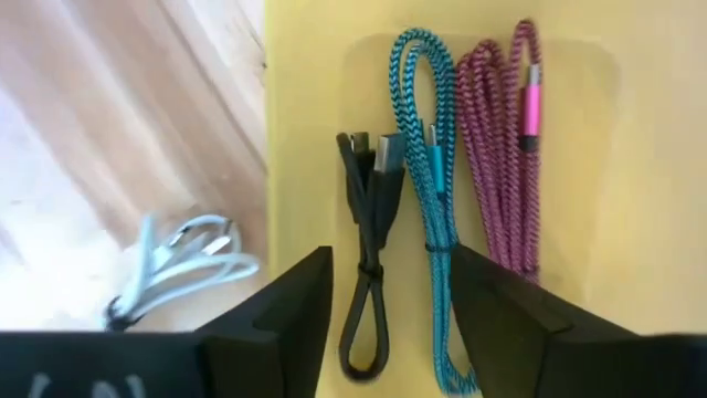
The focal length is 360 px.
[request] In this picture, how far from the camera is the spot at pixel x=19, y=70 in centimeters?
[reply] It's about 14.7cm away.
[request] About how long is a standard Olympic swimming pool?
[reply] 50 metres
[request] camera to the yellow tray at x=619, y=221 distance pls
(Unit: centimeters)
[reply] It's 14.2cm away.
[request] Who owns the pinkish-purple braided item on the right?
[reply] The photo can't tell me that.
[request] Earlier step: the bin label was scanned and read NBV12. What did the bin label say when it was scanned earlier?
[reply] NBV12
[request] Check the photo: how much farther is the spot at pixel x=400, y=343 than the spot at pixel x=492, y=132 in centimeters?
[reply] 2.7cm, approximately.
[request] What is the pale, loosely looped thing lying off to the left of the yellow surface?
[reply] It is a white cable, loosely bundled up.
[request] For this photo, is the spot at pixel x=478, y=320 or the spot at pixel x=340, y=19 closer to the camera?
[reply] I'd say the spot at pixel x=478, y=320.
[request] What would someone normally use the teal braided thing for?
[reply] Charging devices or transferring data
